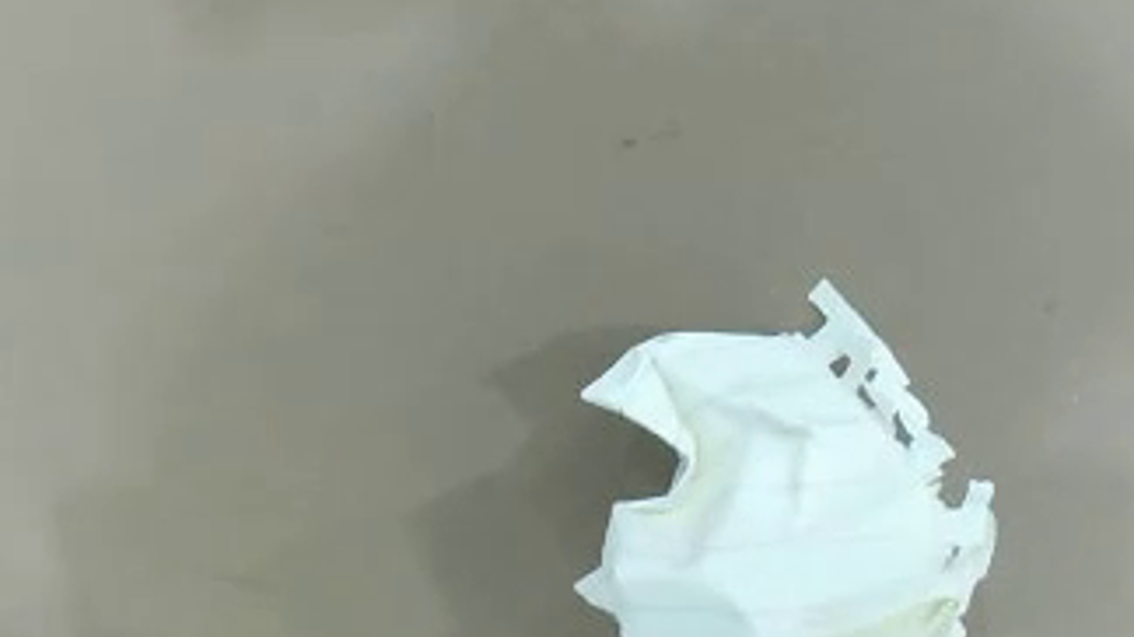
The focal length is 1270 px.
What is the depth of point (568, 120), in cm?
15.6
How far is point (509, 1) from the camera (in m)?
0.15
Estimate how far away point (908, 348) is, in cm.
16.8
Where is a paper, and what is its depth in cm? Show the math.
Position in the image: (785, 593)
Endpoints: (604, 563), (982, 577)
Apparent span = √((982 - 604)² + (577 - 563)²) = 378 px
True span ≈ 4.3 cm
Depth = focal length × true span / apparent span = 1270 × 4.3 / 378 = 14.4 cm
